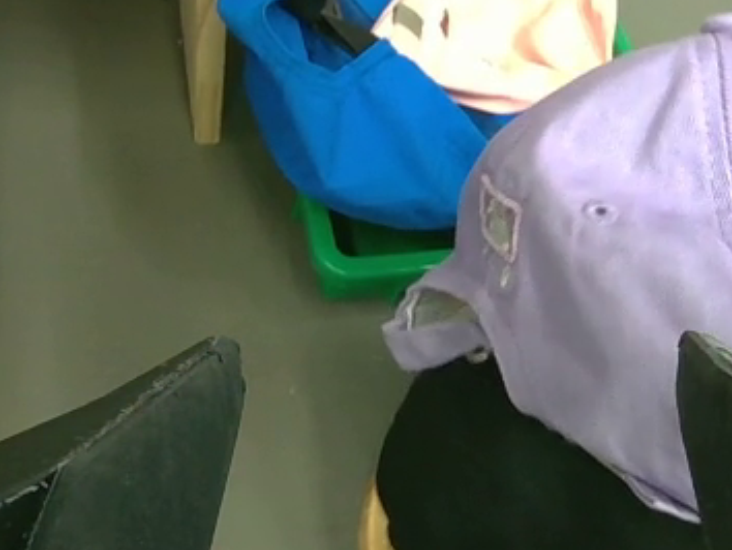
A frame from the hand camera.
| the point at (x=87, y=38) camera range | 20.2 inches |
| the point at (x=300, y=118) distance to camera | 13.5 inches |
| the point at (x=236, y=457) vs the point at (x=54, y=451) farther | the point at (x=236, y=457) |
| measured depth of the point at (x=110, y=251) | 17.8 inches |
